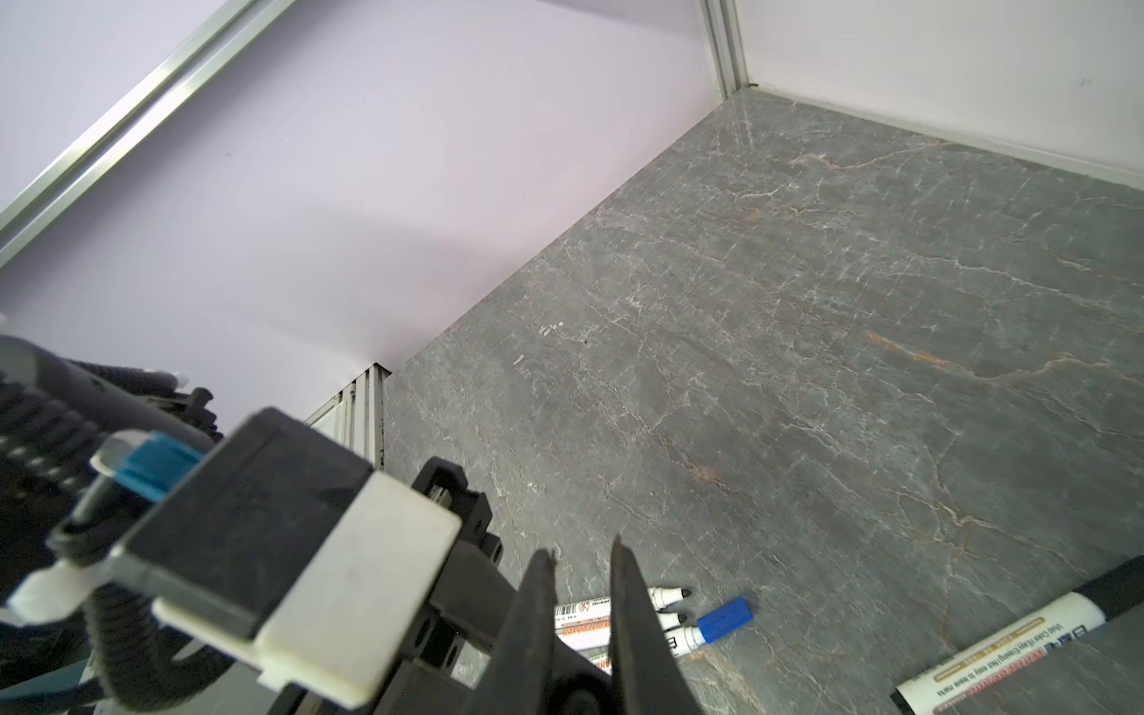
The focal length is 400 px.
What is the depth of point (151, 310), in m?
0.519
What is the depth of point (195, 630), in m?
0.062
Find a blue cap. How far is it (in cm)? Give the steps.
Position in the image: (729, 616)
Opposite edges: (701, 633), (748, 607)
Size in pixels = √((748 − 701)² + (633 − 607)²) = 54 px
Real size ≈ 3.5 cm
Depth = focal length × real size ÷ size in pixels = 400 × 3.5 ÷ 54 = 25.9 cm
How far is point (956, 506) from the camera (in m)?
0.243
